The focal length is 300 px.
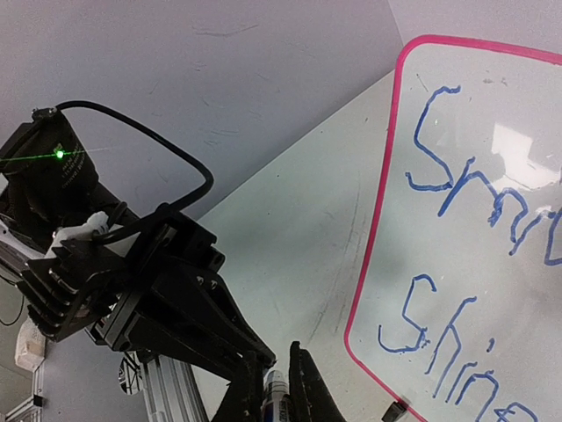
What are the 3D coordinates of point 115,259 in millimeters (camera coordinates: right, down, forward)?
(-72, 22, 123)

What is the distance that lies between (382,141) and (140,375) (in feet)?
1.956

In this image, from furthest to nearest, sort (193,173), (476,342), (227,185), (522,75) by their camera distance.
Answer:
(227,185), (193,173), (476,342), (522,75)

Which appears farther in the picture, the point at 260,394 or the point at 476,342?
the point at 476,342

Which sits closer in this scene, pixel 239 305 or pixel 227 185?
pixel 239 305

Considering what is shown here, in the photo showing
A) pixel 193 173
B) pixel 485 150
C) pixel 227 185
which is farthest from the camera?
pixel 227 185

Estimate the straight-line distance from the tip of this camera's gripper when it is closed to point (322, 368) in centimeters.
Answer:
27.3

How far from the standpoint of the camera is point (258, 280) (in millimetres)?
461

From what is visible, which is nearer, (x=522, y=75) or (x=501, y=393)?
(x=522, y=75)

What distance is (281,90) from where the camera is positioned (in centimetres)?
59.1

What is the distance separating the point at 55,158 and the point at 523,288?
293mm

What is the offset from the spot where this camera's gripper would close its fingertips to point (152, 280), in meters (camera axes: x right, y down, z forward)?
(-0.072, -0.012, 0.066)

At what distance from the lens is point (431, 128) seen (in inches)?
6.73

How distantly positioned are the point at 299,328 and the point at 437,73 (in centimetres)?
33.1

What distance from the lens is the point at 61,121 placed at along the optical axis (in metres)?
0.160

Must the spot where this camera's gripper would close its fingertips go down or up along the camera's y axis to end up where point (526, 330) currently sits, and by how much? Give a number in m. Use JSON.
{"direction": "down", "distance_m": 0.022}

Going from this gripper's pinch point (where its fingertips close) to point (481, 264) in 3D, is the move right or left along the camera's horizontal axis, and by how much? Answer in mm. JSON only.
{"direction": "right", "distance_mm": 128}

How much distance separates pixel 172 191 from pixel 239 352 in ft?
1.676

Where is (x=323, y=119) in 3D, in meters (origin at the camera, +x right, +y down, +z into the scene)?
(0.112, -0.210, 0.663)

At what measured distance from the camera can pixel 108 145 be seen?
0.513m

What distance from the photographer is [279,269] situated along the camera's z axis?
1.490ft

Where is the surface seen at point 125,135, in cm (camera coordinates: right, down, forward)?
(-28.5, -14.4, 51.7)

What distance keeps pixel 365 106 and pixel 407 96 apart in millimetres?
465

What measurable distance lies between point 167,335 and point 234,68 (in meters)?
0.511

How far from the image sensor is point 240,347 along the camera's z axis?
0.156 m

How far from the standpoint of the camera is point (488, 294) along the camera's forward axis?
0.155 m

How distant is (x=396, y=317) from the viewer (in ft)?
0.752
